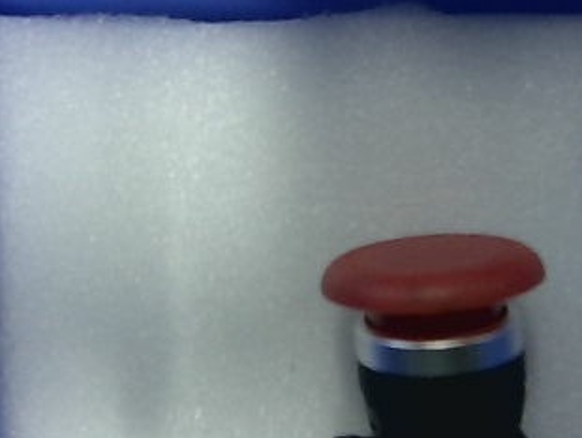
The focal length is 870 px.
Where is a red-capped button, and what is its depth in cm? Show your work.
Location: (457, 279)
Edges: (335, 301), (542, 267)
Apparent size = √((542 − 335)² + (301 − 267)²) = 210 px
Real size ≈ 3.5 cm
Depth = focal length × real size / apparent size = 870 × 3.5 / 210 = 14.5 cm
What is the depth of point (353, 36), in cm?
17.1
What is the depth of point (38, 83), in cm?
17.2
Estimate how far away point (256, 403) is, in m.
0.175
